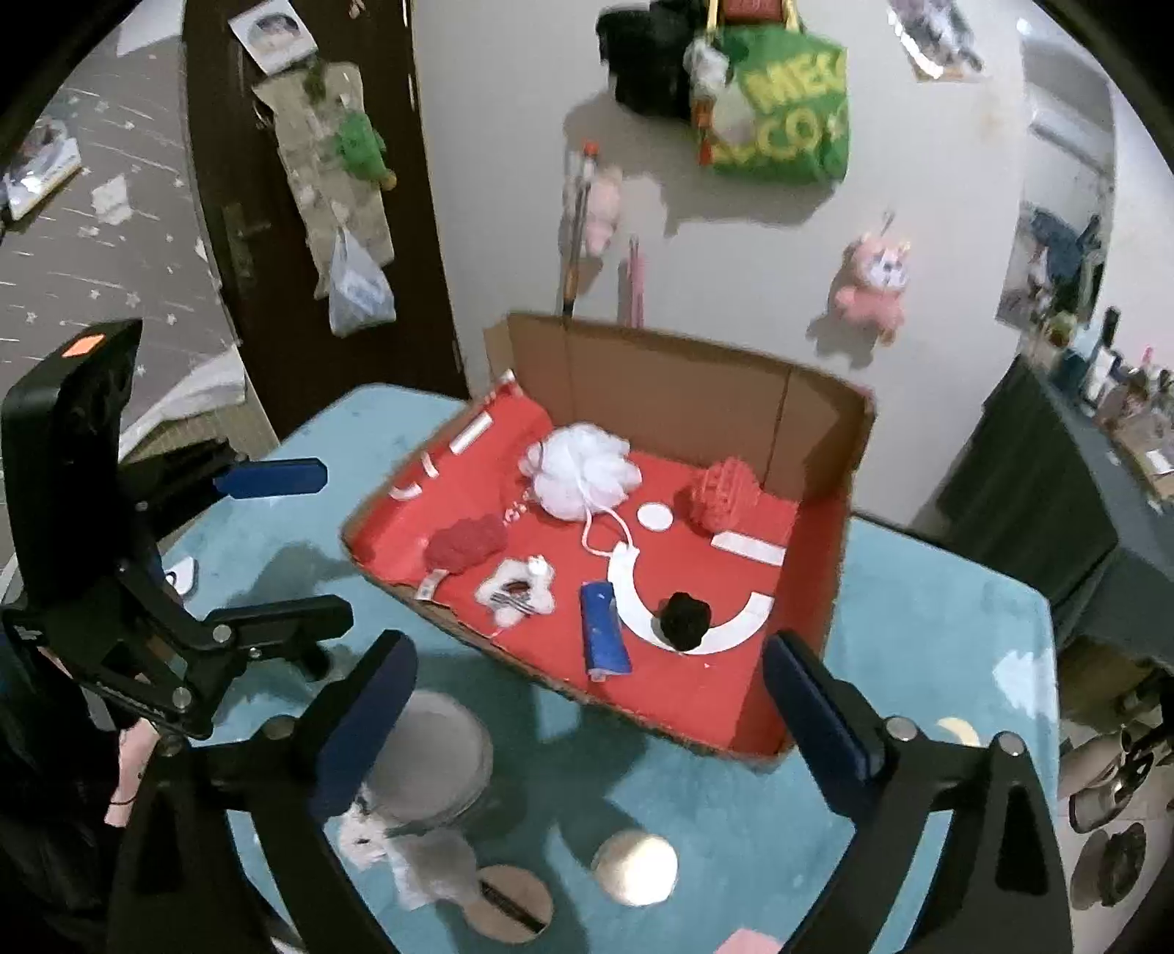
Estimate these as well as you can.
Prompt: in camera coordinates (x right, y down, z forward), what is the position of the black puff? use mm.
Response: (66, 77, 298)

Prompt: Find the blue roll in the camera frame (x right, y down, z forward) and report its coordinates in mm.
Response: (11, 89, 303)

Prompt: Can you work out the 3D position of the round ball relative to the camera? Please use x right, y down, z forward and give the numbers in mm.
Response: (21, 160, 152)

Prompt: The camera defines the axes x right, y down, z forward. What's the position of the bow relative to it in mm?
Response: (-55, 64, 336)

